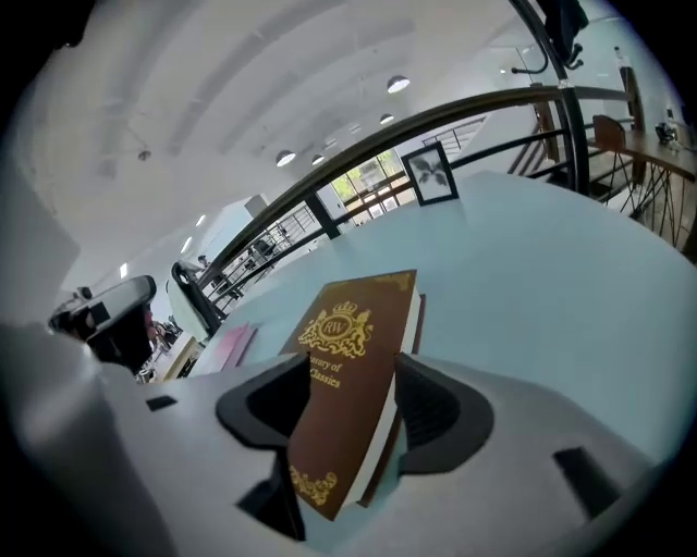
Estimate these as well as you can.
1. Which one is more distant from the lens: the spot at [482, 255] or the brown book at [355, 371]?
The spot at [482, 255]
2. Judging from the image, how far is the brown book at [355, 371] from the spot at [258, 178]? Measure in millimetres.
5900 mm
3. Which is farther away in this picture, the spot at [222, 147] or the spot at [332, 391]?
The spot at [222, 147]
